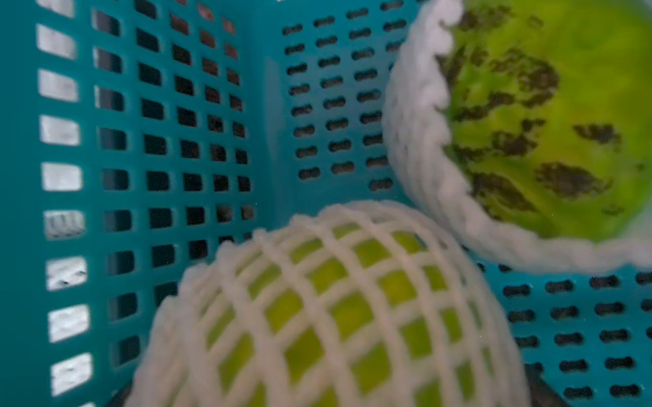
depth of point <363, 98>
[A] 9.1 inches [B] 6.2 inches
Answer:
B
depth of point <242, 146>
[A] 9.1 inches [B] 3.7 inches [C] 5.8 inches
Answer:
C
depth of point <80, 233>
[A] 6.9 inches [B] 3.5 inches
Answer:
B
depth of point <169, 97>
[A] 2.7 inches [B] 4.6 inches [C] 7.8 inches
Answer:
B
